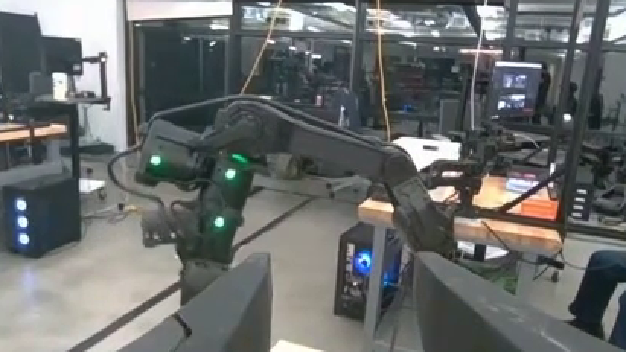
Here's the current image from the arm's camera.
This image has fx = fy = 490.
Estimate how far from the lens point <204, 37> is. Answer in m. Format: JSON Answer: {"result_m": 5.48}
I want to know how far point <309, 235> is from the camera. Answer in m. Format: JSON Answer: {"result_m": 4.46}
What's the distance to point <217, 183> from the camera position, in m? Format: JSON Answer: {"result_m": 0.57}
